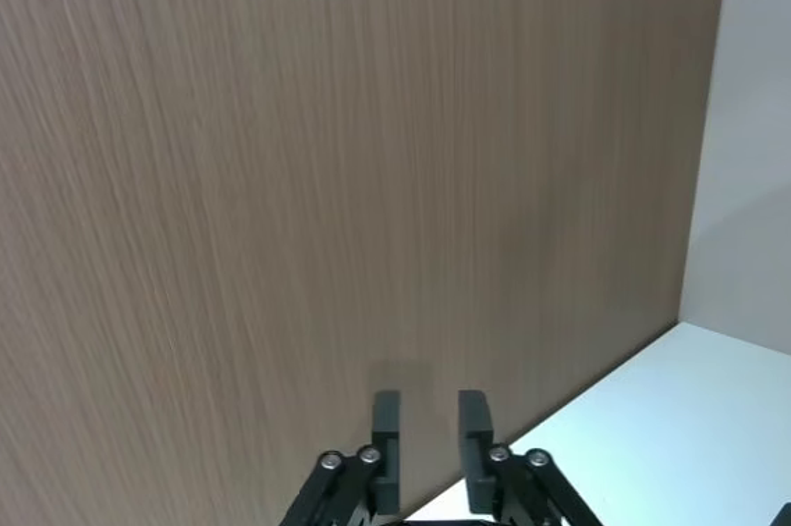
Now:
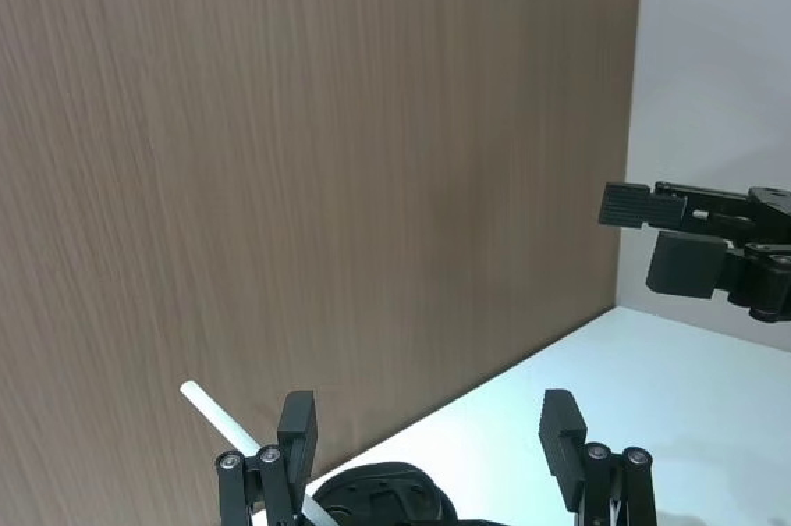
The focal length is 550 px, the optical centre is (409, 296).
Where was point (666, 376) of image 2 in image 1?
[745, 408]
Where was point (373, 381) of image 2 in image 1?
[438, 425]
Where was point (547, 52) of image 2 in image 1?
[629, 55]
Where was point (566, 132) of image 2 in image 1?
[642, 142]
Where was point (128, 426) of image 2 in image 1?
[188, 503]
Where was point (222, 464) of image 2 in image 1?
on the gripper
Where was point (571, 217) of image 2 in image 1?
[642, 232]
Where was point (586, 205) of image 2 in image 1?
[657, 217]
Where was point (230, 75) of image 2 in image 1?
[296, 113]
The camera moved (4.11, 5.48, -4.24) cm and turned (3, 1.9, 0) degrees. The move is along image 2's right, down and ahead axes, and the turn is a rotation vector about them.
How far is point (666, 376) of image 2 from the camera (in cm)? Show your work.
In image 1: (745, 408)
Lens distortion: small
With the camera's turn undone = (745, 408) rotated by (-3, -1.9, 0) degrees = (724, 436)
Shift in y = 436 − 376 = 60 px
Pixels from centre = 436 − 296 = 140 px
Depth = (focal length × move down − pixels from centre × move ahead) / shift = (550 × 5.48 − 140 × (-4.24)) / 60 = (3014 − (-593.6)) / 60 = 3607.6 / 60 = 60.1 cm
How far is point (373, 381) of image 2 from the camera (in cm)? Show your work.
In image 1: (438, 425)
Lens distortion: small
With the camera's turn undone = (438, 425) rotated by (-3, -1.9, 0) degrees = (420, 456)
Shift in y = 456 − 381 = 75 px
Pixels from centre = 456 − 296 = 160 px
Depth = (focal length × move down − pixels from centre × move ahead) / shift = (550 × 5.48 − 160 × (-4.24)) / 75 = (3014 − (-678.4)) / 75 = 3692.4 / 75 = 49.2 cm
